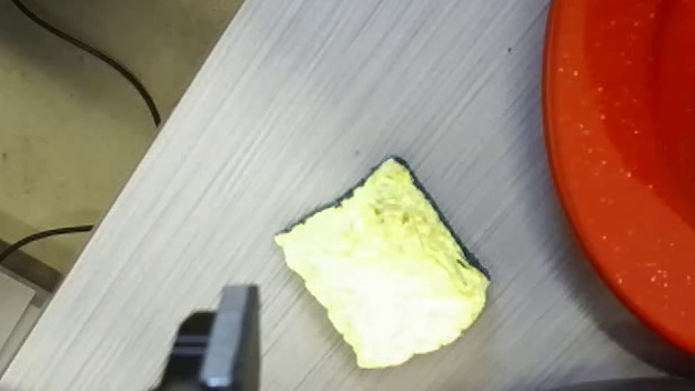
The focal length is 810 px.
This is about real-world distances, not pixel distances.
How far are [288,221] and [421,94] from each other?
0.065 metres

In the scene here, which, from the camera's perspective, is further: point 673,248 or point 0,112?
point 0,112

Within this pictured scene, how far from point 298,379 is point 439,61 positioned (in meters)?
0.137

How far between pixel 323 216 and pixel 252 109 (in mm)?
44

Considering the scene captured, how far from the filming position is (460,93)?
27.4 cm

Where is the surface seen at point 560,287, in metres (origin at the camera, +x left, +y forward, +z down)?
(-0.079, 0.306, 0.034)

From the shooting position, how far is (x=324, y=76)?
0.886 ft

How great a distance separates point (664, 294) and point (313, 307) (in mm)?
124

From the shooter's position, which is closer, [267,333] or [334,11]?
[334,11]

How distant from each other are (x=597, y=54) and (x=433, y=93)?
5.3 cm

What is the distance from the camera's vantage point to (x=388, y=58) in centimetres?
26.8

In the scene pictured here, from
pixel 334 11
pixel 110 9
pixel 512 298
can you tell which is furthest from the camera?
pixel 110 9

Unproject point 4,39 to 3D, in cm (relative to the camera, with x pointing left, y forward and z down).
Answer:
(50.3, 118.9, -22.9)

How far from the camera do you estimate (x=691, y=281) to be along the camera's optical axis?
0.282 meters

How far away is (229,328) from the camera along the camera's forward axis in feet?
0.449

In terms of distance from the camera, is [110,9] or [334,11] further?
[110,9]

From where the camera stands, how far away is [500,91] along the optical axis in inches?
10.78

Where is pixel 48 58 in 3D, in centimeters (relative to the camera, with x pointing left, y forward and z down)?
(44.4, 120.2, -20.3)

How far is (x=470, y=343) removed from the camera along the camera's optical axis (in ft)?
1.036

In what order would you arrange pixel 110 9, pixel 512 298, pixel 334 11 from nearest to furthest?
pixel 334 11, pixel 512 298, pixel 110 9

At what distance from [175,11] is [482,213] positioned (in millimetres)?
976

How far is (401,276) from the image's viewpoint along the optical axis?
27.9 centimetres

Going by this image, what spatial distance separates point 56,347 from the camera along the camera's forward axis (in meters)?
0.310
